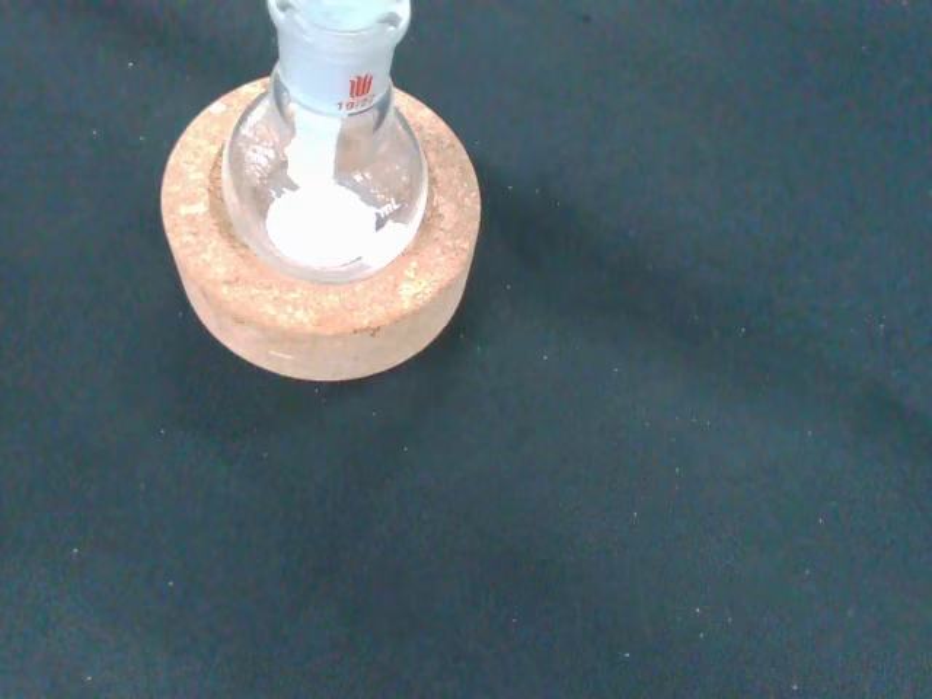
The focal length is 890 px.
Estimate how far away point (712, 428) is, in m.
0.24
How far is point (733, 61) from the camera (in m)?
0.30
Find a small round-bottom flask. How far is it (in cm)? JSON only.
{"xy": [325, 168], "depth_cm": 20.3}
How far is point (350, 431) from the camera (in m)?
0.23
